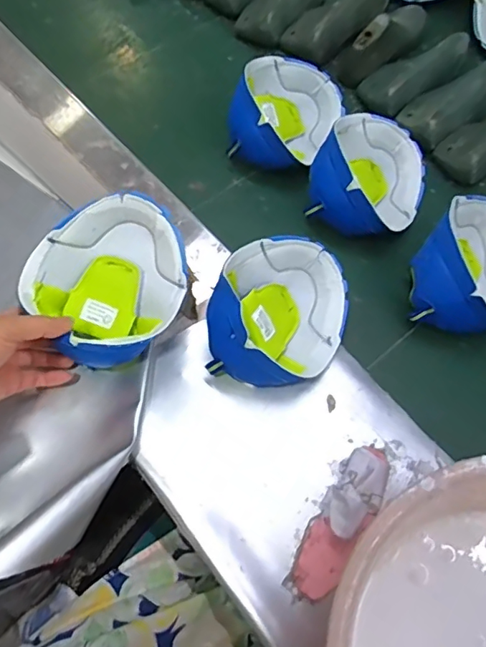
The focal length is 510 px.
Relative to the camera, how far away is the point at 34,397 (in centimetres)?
54.3

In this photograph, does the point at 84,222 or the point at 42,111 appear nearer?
the point at 84,222

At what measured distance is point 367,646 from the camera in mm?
433

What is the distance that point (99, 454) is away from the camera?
1.659 ft

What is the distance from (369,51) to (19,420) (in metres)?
0.707

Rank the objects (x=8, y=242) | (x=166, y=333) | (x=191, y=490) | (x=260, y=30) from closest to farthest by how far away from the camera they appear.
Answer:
(x=191, y=490) < (x=166, y=333) < (x=8, y=242) < (x=260, y=30)

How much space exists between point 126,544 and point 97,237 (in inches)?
12.78

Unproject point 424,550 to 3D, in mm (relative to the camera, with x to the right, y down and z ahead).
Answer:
(162, 203, 457)

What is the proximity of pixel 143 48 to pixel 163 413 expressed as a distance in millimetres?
640

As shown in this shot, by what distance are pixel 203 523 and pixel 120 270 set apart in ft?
0.891

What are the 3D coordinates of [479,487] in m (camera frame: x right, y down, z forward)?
(0.192, 0.134, 0.417)

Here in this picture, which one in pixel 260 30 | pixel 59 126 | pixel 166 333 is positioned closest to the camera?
pixel 166 333

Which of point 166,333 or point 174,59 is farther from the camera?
point 174,59

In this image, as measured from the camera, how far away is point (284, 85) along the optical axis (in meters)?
0.745

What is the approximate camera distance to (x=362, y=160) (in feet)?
2.252

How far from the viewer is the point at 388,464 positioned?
520mm

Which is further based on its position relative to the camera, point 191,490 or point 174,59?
point 174,59

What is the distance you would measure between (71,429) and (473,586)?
0.403 m

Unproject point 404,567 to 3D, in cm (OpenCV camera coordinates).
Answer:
(14.3, 21.6, 45.3)

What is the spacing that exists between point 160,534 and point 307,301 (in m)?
0.302

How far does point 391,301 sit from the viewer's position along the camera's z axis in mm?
635

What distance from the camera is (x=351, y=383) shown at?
1.830 feet

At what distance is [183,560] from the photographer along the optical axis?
1.734ft
